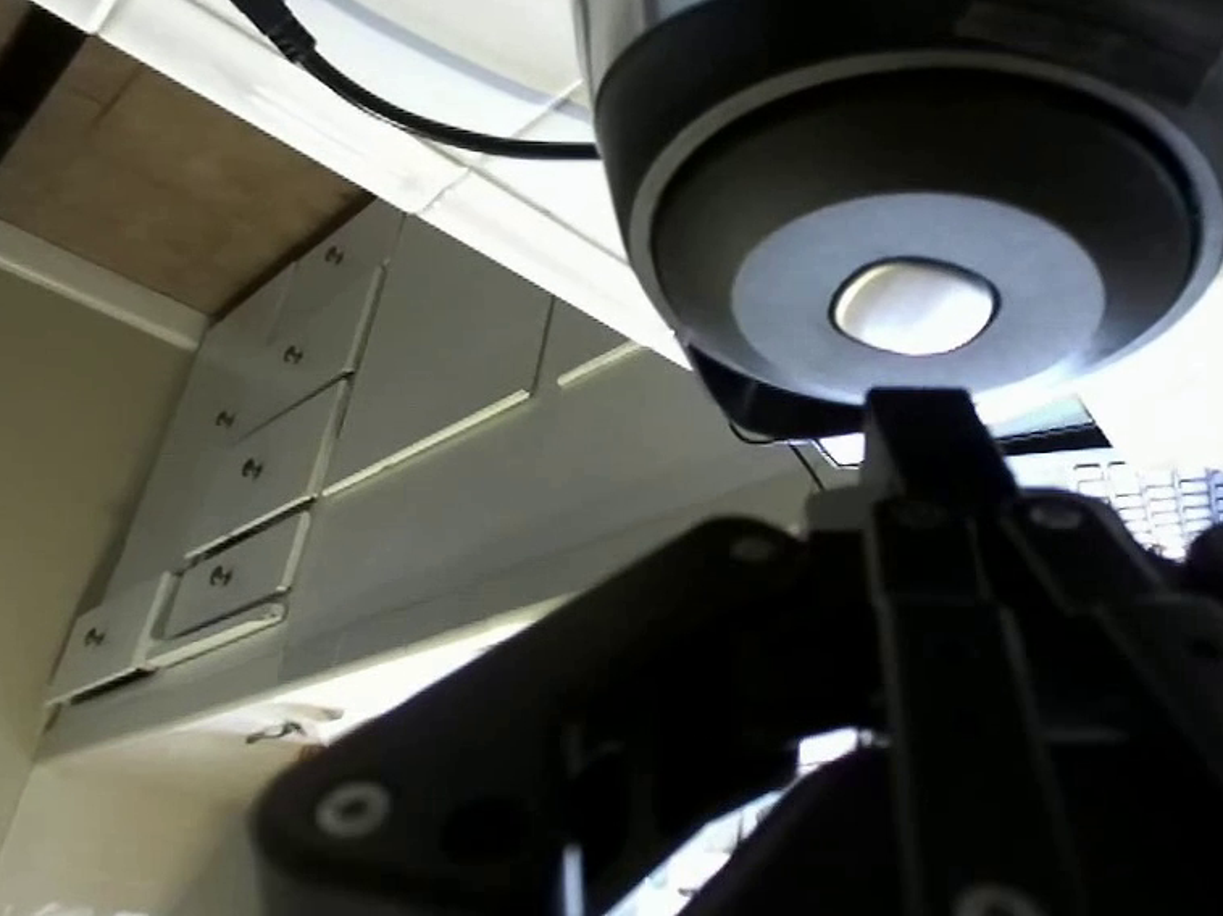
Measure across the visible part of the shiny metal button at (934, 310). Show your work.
Real size ≈ 2.7 cm
Opposite edges: (836, 300), (990, 317)
Size in the image = √((990 − 836)² + (317 − 300)²) = 155 px
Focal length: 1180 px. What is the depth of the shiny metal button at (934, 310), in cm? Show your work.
Distance from the camera = focal length × real size ÷ size in the image = 1180 × 2.7 ÷ 155 = 20.6 cm
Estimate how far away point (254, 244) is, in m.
2.298
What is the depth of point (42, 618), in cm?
213.7
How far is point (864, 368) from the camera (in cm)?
22.2
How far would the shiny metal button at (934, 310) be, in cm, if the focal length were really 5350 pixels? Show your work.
Distance from the camera = focal length × real size ÷ size in the image = 5350 × 2.7 ÷ 155 = 93.2 cm
